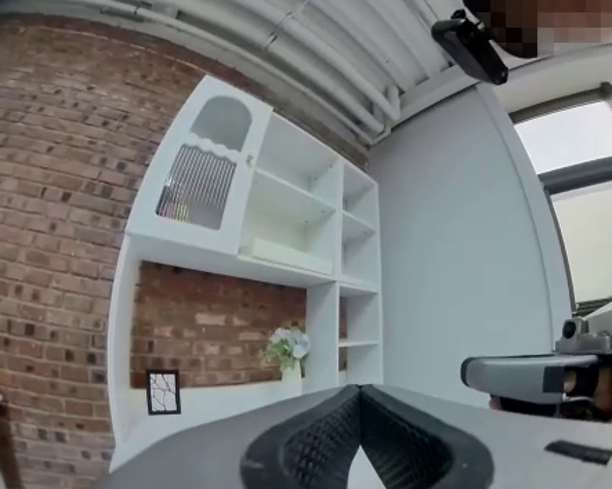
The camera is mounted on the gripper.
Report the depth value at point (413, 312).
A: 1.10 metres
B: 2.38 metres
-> A
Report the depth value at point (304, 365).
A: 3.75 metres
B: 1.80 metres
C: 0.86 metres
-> C
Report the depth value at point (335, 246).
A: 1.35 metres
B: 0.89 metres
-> B
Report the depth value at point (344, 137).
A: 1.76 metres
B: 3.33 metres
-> A
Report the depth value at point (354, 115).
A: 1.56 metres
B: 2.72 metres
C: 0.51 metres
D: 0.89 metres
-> A
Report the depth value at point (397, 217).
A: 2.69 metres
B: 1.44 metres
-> B
